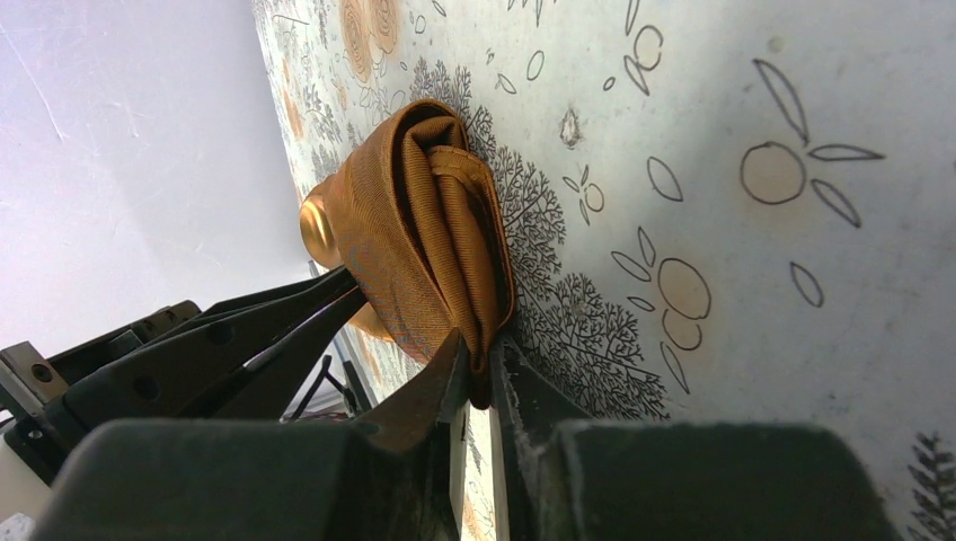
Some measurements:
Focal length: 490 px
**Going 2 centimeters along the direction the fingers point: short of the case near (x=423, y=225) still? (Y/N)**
N

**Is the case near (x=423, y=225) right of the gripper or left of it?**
left

